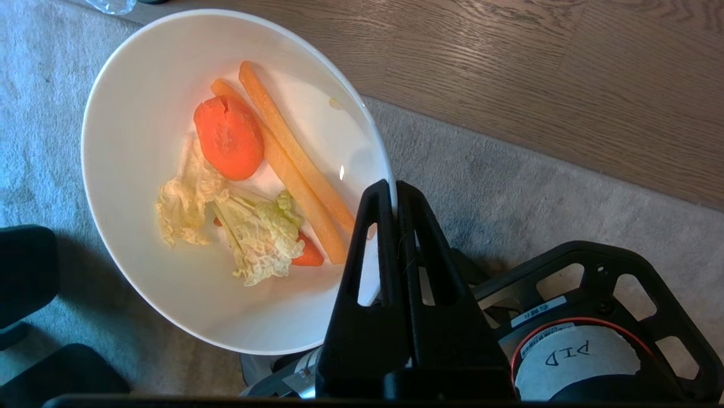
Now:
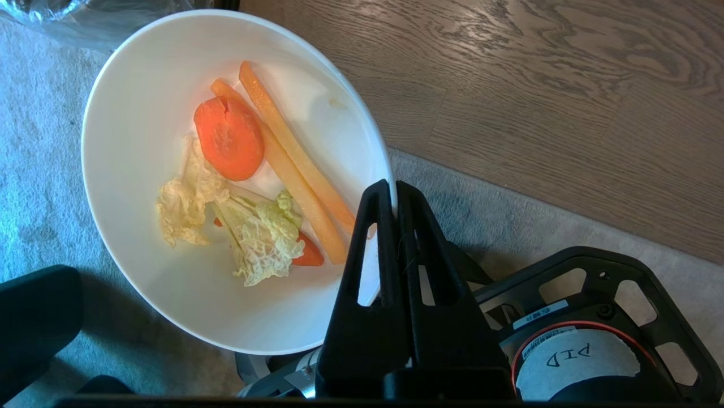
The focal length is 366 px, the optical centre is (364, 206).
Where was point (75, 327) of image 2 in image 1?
[51, 292]
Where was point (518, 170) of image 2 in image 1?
[475, 107]
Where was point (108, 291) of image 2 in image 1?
[82, 254]
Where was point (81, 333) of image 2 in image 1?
[57, 299]
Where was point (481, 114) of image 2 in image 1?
[433, 50]
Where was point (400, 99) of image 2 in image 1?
[353, 39]
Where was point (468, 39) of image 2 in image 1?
out of view
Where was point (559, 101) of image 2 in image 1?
[511, 31]
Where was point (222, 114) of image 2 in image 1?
moved
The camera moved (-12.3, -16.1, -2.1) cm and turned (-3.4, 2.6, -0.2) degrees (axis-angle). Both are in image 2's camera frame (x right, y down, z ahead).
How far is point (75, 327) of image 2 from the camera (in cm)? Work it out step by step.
Match in image 1: (51, 292)
Lens distortion: small
Without the rotation = (51, 292) rotated by (3.4, -2.6, 0.2) degrees = (25, 271)
Disparity in y = 271 - 327 = -56 px
Pixels from centre = 271 - 206 = 65 px
Depth = (focal length * move down - pixels from centre * move ahead) / disparity = (366 * (-16.1) - 65 * (-2.1)) / (-56) = (-5892.6 - (-136.5)) / (-56) = -5756.1 / (-56) = 102.8 cm
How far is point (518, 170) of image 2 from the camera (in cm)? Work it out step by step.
Match in image 1: (475, 107)
Lens distortion: small
Without the rotation = (475, 107) rotated by (3.4, -2.6, 0.2) degrees = (459, 85)
Disparity in y = 85 - 170 = -85 px
Pixels from centre = 85 - 206 = -121 px
Depth = (focal length * move down - pixels from centre * move ahead) / disparity = (366 * (-16.1) - (-121) * (-2.1)) / (-85) = (-5892.6 - 254.1) / (-85) = -6146.7 / (-85) = 72.3 cm
